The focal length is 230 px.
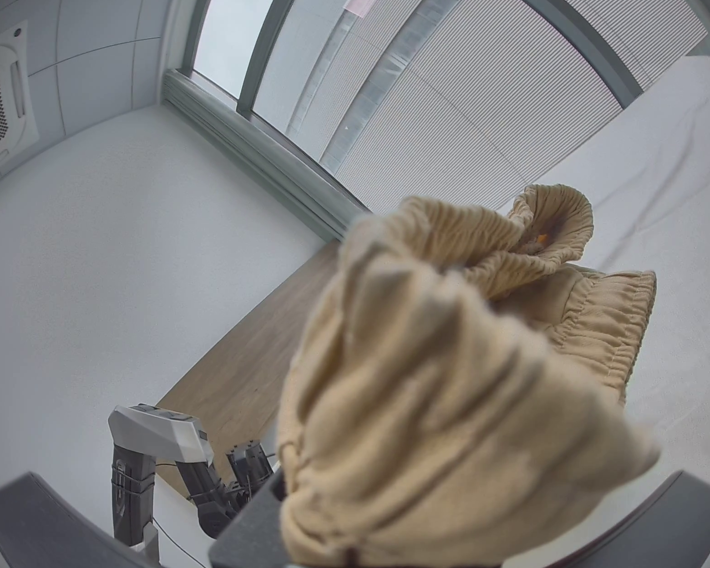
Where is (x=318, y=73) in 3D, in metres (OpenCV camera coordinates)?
(-0.198, -1.164, 1.037)

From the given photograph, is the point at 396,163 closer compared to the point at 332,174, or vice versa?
the point at 396,163

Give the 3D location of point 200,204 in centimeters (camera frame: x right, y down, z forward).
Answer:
(-89.2, -46.2, 117.6)

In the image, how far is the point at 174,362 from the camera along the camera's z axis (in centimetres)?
79.0

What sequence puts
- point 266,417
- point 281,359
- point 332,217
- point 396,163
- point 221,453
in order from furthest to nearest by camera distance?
point 332,217
point 396,163
point 281,359
point 266,417
point 221,453

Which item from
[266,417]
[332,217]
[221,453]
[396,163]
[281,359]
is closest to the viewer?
[221,453]

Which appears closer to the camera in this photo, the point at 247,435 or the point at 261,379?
the point at 247,435

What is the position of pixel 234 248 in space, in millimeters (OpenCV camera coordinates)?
(-654, -196, 1188)

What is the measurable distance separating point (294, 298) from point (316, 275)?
20.1 centimetres

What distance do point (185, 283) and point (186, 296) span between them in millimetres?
67

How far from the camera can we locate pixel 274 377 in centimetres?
93.5

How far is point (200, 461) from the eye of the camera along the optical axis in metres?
0.246

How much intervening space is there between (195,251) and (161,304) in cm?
32.8

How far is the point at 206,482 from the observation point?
236 millimetres

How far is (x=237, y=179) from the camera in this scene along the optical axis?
1394 mm

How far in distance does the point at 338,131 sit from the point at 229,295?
3.505ft

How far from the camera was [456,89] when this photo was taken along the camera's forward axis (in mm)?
823

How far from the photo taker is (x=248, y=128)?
1.237 meters

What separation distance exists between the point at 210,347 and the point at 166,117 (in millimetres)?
1851

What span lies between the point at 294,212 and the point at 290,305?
67.9 cm

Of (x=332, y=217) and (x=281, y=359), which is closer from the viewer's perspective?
(x=281, y=359)

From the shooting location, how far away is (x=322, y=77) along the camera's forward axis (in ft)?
3.437

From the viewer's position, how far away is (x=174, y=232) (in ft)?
3.376
